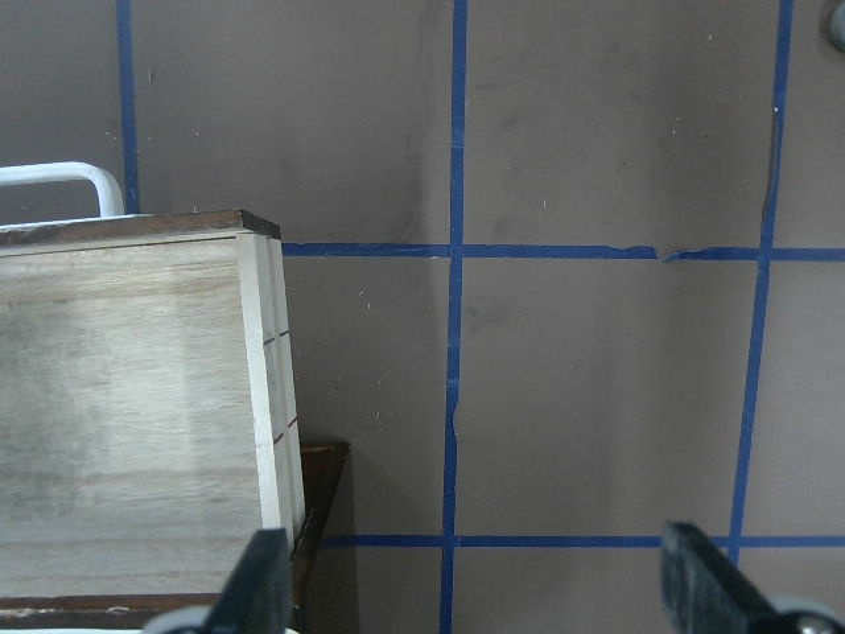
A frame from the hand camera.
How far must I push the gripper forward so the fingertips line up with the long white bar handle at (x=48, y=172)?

Approx. 16.4 centimeters.

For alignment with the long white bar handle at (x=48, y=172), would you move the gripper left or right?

Left.

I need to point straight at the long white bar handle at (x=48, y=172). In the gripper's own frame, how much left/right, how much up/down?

Left by 20.7 centimeters, up by 11.6 centimeters.

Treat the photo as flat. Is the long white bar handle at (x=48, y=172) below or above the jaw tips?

Above.

